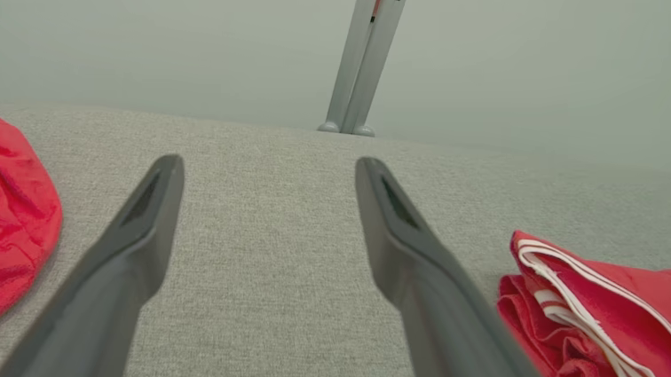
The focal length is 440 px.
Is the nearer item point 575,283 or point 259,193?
point 575,283

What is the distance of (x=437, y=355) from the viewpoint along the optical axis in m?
0.071

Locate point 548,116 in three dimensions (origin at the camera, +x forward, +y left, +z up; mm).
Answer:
(875, -391, 137)

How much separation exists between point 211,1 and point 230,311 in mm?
535

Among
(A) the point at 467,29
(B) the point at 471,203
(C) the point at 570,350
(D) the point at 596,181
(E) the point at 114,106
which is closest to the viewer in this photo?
(C) the point at 570,350

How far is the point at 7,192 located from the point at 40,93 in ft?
1.685

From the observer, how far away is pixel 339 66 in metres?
0.730

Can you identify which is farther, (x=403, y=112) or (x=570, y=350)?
(x=403, y=112)

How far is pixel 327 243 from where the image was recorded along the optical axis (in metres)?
0.303

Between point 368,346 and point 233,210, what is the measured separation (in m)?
0.126

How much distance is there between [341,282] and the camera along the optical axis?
0.915 ft

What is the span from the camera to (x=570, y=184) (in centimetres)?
49.9

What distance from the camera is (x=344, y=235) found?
12.37 inches

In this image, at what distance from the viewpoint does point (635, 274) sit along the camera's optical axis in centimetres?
30.0

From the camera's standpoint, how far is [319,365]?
23.1cm

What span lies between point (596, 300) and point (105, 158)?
34.1 cm

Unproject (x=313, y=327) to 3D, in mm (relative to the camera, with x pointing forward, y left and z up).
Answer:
(247, 13, -76)

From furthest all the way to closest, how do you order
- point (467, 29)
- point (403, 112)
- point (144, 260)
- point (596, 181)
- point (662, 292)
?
point (403, 112)
point (467, 29)
point (596, 181)
point (662, 292)
point (144, 260)

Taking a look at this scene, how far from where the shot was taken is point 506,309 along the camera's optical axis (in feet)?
0.967

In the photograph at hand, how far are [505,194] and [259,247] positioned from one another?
0.824ft

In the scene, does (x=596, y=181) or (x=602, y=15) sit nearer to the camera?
(x=596, y=181)

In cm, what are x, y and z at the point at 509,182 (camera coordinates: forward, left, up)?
(45.8, -16.5, 0.8)

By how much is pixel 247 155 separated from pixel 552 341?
0.249 m
